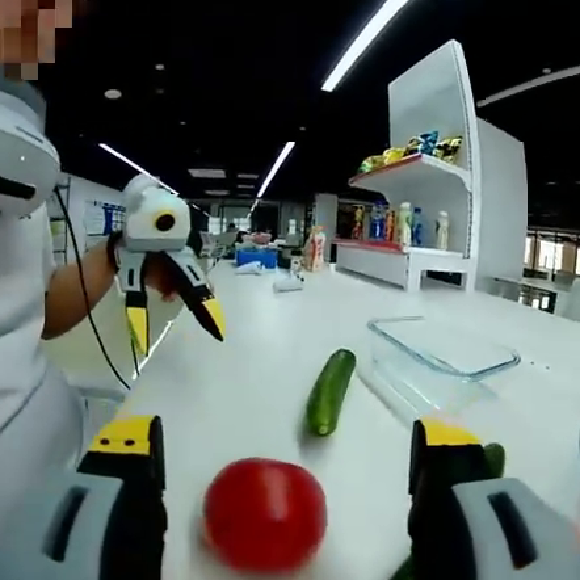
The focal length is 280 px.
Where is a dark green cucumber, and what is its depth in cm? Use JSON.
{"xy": [330, 391], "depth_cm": 23.7}
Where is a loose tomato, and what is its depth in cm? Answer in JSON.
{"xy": [264, 513], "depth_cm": 9.0}
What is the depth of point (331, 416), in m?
0.202
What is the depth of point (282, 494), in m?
0.100
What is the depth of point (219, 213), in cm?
588.6
